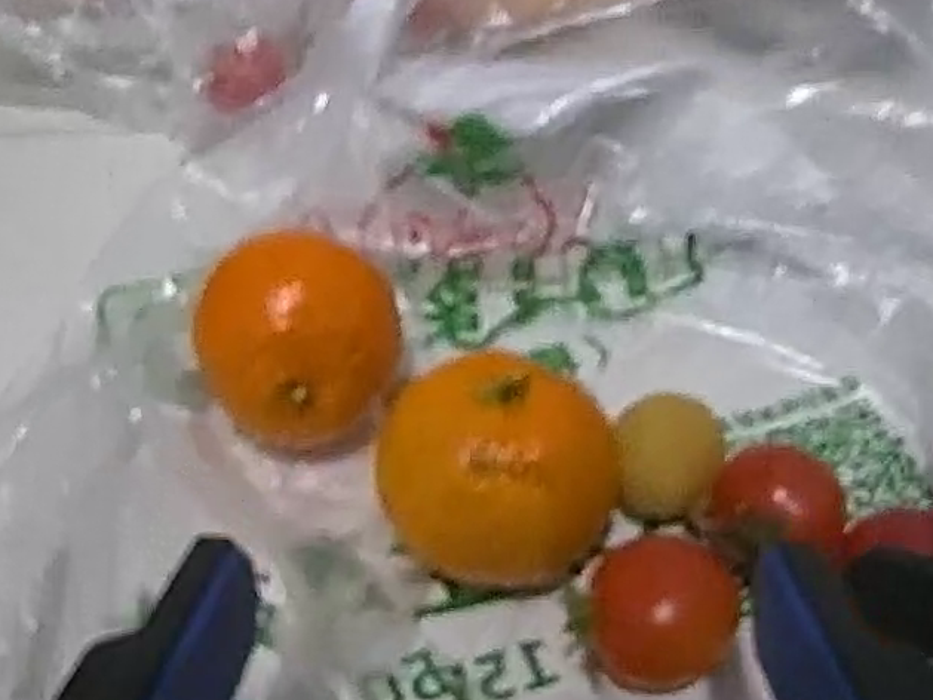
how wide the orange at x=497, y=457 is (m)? Maybe 0.043 m.
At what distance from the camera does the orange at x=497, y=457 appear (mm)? Its depth is about 152 mm.
